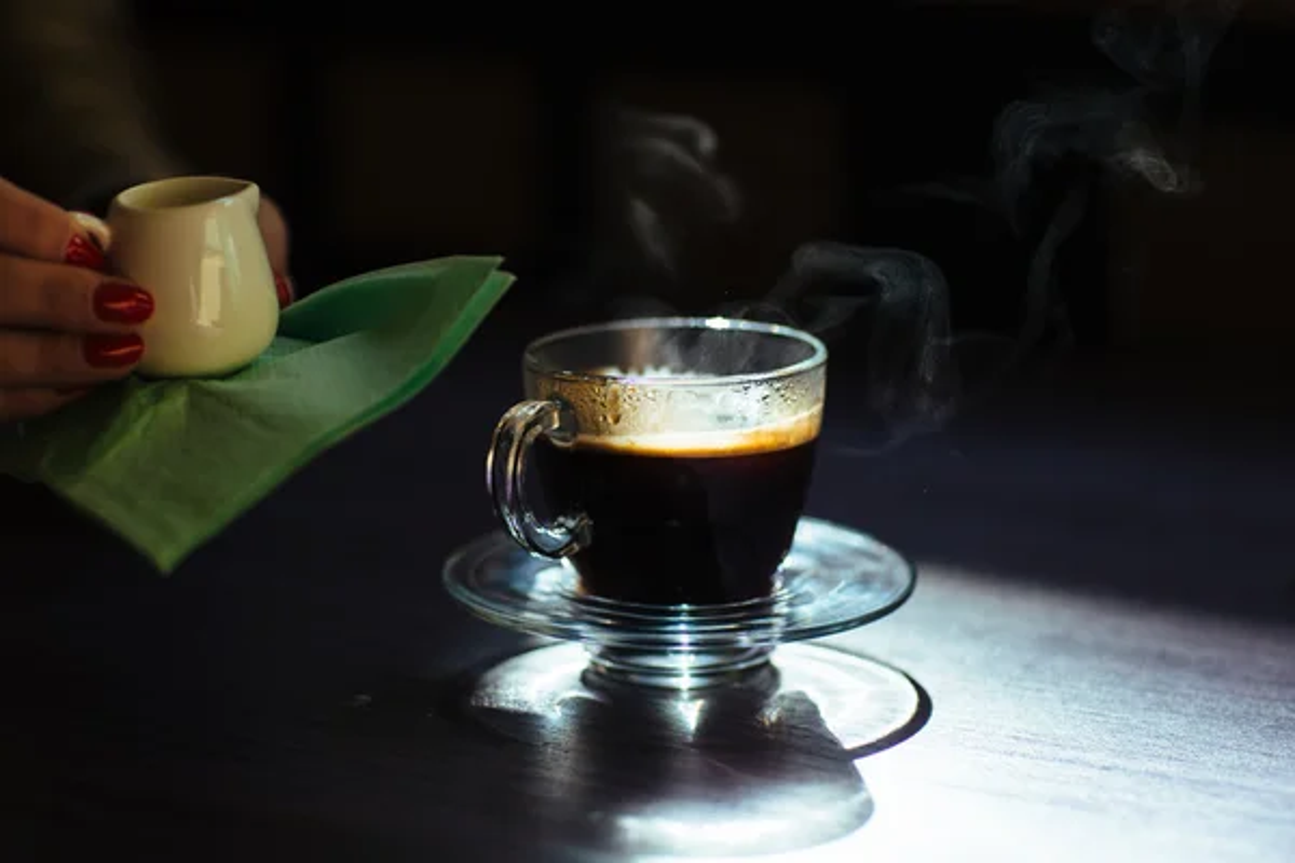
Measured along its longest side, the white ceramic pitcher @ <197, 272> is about 2.2 inches.
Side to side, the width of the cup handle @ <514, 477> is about 1.2 inches.
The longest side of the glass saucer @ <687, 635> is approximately 5.2 inches.
